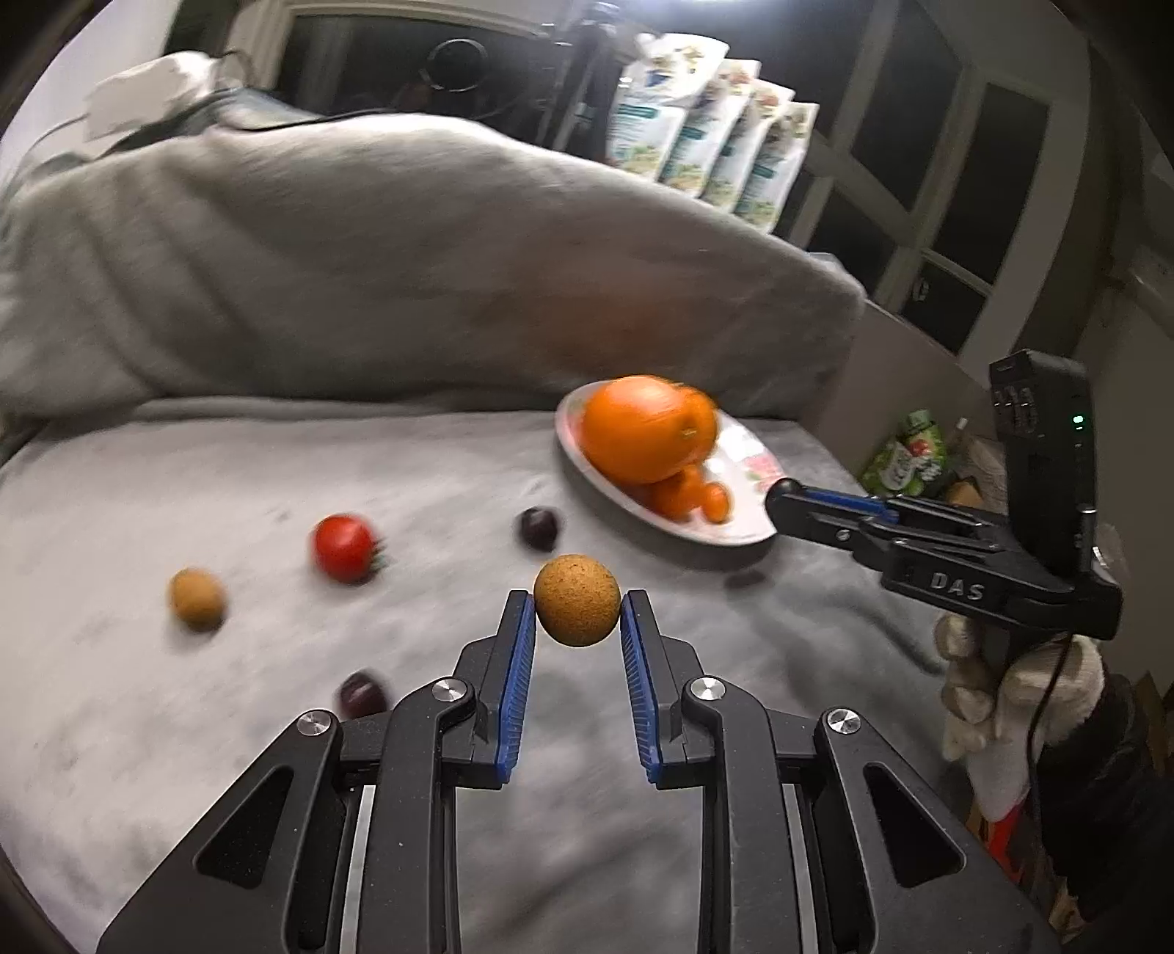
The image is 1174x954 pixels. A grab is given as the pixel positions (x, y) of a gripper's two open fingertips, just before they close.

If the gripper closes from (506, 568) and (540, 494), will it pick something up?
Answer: No

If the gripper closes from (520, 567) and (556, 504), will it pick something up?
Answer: No

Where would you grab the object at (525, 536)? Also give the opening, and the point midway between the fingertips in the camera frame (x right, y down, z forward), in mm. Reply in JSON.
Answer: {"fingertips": [[505, 517], [569, 547]], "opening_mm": 40, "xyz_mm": [-23, 25, 250]}

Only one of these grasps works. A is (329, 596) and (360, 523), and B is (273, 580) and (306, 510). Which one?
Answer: A

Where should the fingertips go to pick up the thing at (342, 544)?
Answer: [[320, 619], [375, 509]]

